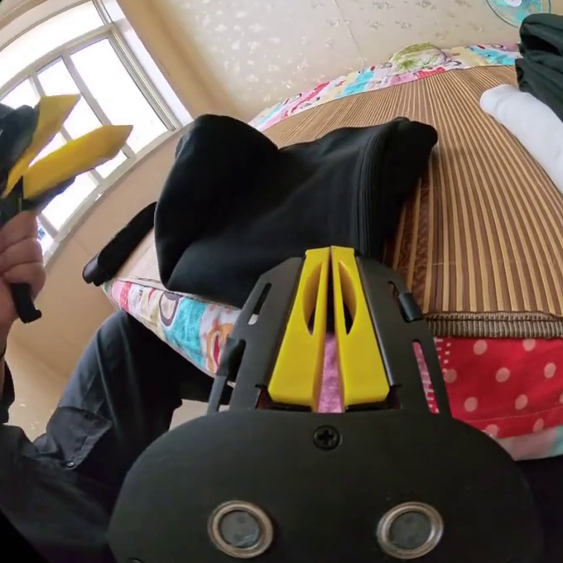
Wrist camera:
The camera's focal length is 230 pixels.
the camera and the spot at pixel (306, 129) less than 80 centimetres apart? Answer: Yes.
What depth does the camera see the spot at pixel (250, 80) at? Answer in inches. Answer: 55.0 inches.
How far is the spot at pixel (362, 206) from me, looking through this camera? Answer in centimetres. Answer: 14.5 centimetres.
